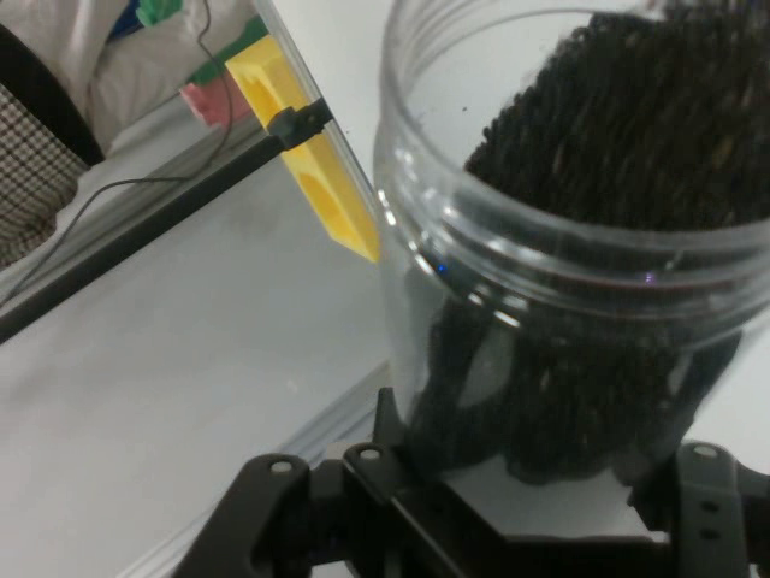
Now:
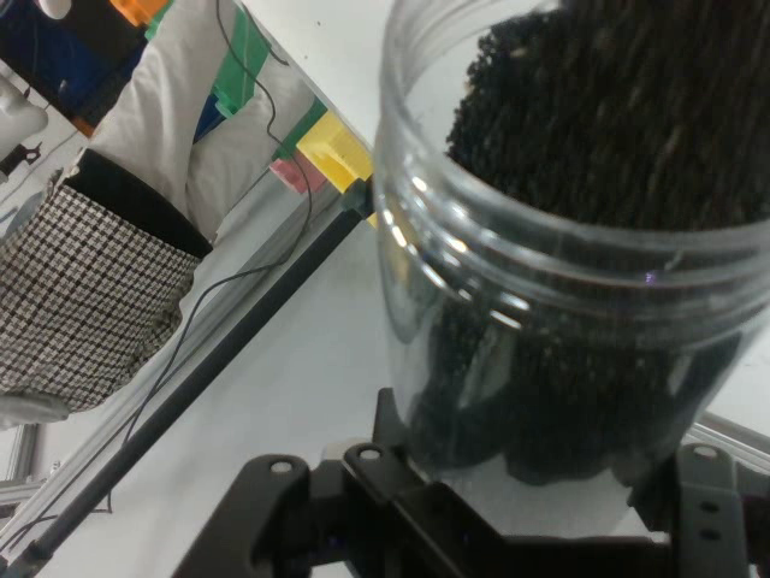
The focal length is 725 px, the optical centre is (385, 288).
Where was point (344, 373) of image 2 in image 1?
[223, 312]
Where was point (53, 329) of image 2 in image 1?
out of view
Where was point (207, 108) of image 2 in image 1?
[127, 12]
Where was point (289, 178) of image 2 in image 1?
[199, 106]
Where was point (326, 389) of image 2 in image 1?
[201, 324]
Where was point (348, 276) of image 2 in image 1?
[245, 217]
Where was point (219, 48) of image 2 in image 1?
out of view
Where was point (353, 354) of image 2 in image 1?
[235, 295]
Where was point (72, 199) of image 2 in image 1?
out of view
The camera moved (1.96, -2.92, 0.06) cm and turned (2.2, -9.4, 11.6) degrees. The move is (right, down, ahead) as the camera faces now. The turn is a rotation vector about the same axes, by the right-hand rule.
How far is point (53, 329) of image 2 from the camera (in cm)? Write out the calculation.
Match in image 1: out of view, so can't triangulate
Depth by eye ≈ 154.4 cm
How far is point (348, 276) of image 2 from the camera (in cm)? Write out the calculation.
Match in image 1: (245, 217)
Lens distortion: small
Without the rotation = (245, 217) rotated by (-2.2, 9.4, -11.6) degrees = (357, 263)
Shift in y = 263 - 276 = -13 px
Pixels from centre = 263 - 288 = -25 px
Depth = (focal length · move down - pixels from centre · move ahead) / shift = (725 · (-2.92) - (-25) · 0.06) / (-13) = (-2117 - (-1.5)) / (-13) = -2115.5 / (-13) = 162.7 cm
